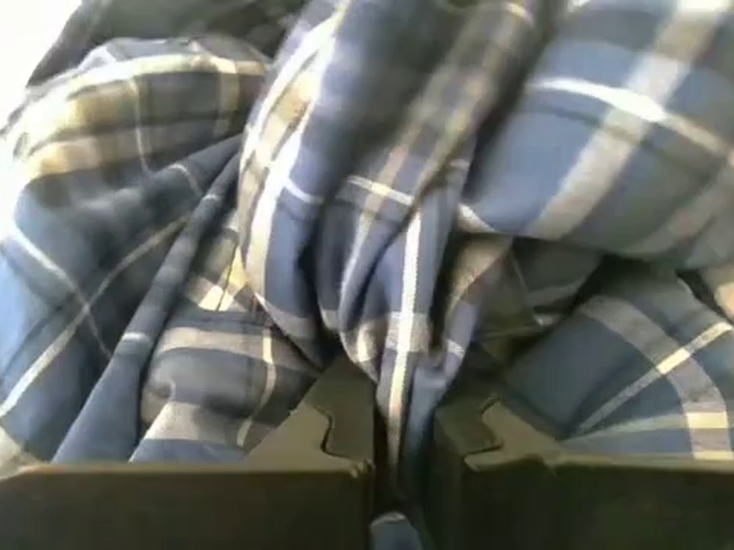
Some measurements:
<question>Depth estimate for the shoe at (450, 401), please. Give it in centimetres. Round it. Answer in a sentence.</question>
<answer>I don't see any shoe in this image.</answer>
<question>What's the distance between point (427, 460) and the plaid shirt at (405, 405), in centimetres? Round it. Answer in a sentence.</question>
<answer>A straight line from point (427, 460) to the plaid shirt at (405, 405) would be 1cm long.</answer>
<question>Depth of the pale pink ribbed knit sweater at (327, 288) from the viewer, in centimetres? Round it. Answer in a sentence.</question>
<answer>I don't see any pale pink ribbed knit sweater in this image.</answer>
